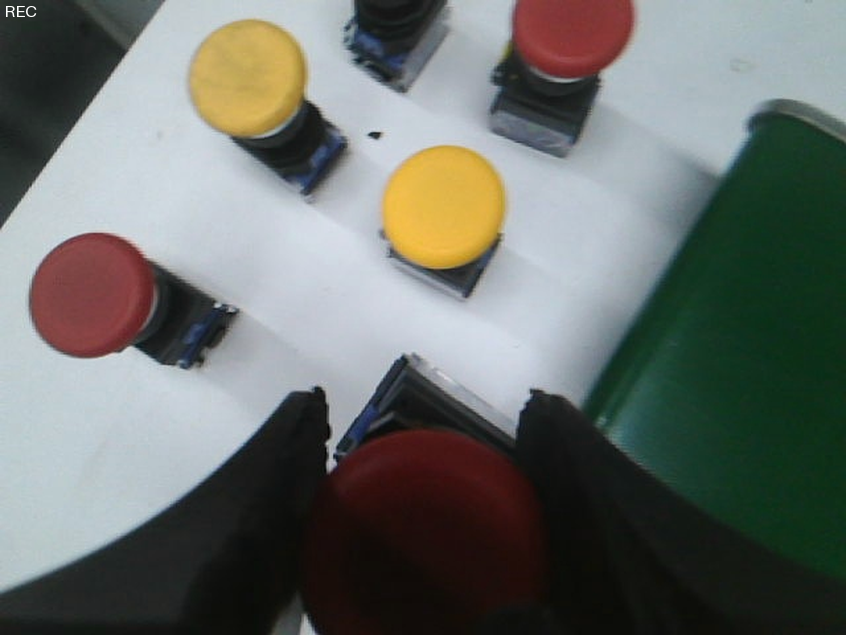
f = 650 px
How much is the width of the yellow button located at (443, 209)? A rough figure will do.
42 millimetres.
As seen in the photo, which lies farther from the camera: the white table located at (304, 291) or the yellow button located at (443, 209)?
The white table.
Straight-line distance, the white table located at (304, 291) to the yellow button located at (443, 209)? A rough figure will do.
87 millimetres.
